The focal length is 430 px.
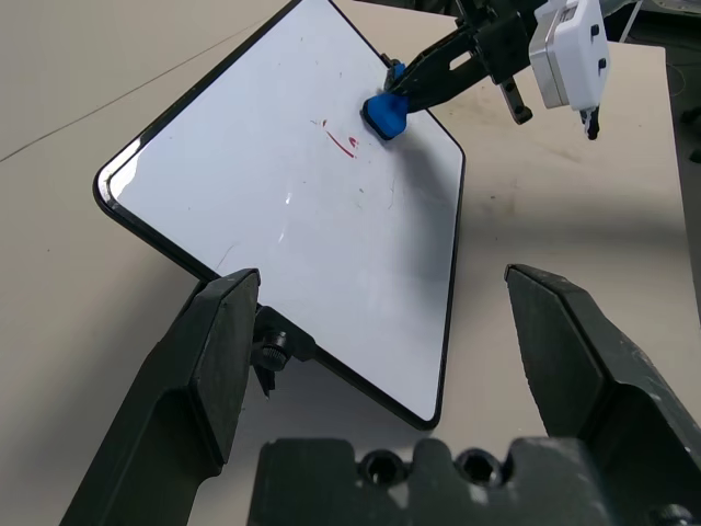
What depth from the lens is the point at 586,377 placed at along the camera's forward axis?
7.3 centimetres

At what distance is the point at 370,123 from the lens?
7.95 inches

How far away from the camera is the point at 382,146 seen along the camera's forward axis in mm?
203
